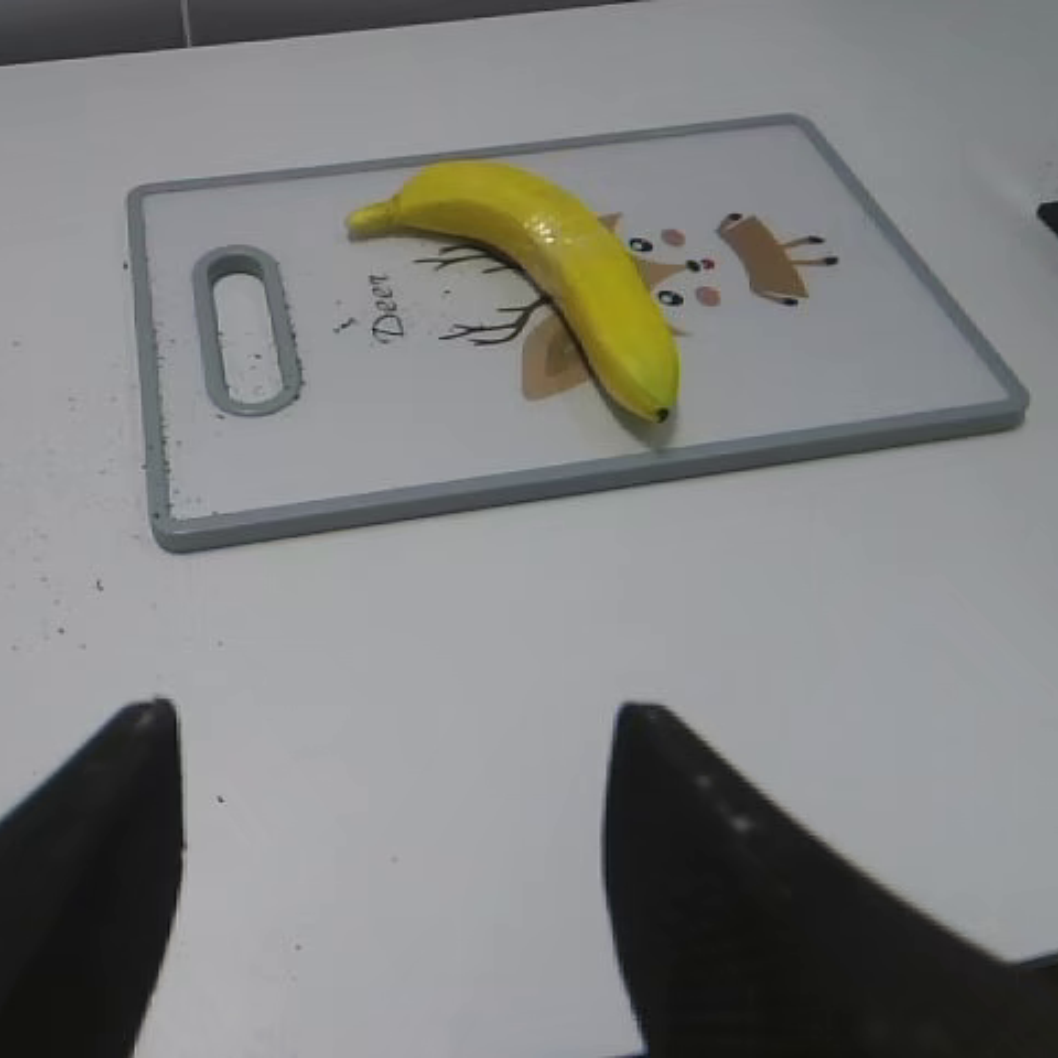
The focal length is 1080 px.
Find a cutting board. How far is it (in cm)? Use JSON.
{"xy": [336, 384], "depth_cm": 45.9}
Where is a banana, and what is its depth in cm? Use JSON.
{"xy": [492, 203], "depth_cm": 48.8}
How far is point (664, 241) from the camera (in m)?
0.51
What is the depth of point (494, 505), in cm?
42.3
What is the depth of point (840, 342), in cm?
46.4
